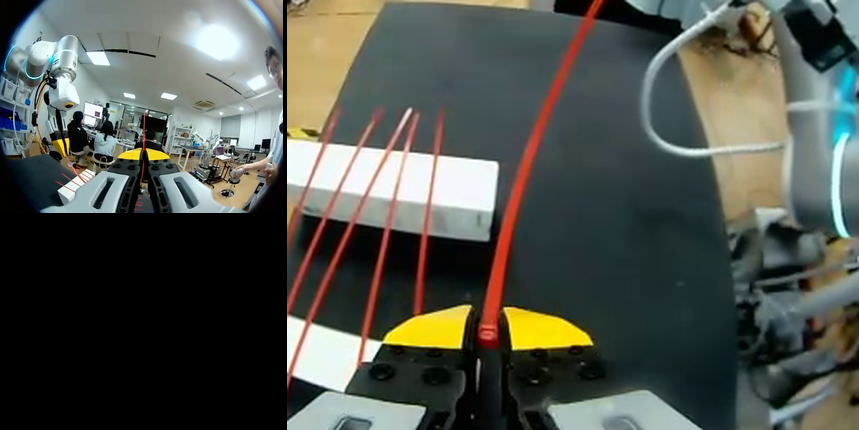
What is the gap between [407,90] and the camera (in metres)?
0.526

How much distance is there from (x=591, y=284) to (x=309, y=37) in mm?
2089

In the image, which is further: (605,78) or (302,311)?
(605,78)

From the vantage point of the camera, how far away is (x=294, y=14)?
144.5 cm

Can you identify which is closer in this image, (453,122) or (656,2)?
(453,122)

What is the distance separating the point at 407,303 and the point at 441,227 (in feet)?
0.367

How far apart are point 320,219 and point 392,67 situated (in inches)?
12.43

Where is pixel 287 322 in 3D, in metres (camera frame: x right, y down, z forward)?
(-0.275, 0.126, 0.259)

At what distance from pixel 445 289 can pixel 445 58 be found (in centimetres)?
42.1

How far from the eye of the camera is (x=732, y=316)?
515mm

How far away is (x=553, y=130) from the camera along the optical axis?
1.852 feet

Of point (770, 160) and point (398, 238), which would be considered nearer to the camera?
point (398, 238)

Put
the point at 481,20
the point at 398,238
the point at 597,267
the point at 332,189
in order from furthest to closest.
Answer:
the point at 481,20 → the point at 597,267 → the point at 398,238 → the point at 332,189

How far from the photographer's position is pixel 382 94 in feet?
1.674

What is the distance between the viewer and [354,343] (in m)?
0.277

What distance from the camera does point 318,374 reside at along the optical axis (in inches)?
9.89

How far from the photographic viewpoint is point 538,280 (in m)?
0.465

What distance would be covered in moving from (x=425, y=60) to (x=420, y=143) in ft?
0.628

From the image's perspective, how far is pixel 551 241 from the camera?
490 mm

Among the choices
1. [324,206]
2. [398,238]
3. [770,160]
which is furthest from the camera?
[770,160]

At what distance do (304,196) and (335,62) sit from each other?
1.602 m

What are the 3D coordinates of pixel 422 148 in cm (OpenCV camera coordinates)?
(-22.8, -9.9, 49.2)

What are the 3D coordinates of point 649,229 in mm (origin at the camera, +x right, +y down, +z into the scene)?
(118, 25, 537)
